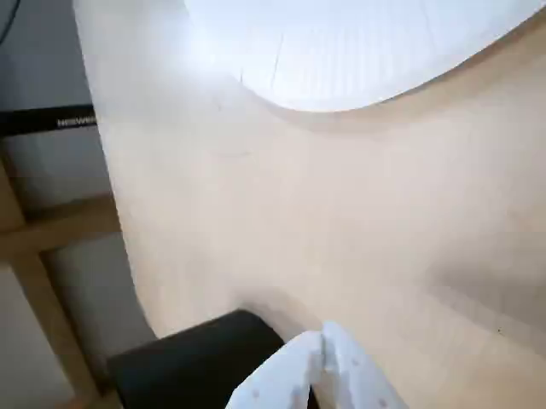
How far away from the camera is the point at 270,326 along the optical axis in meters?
0.19
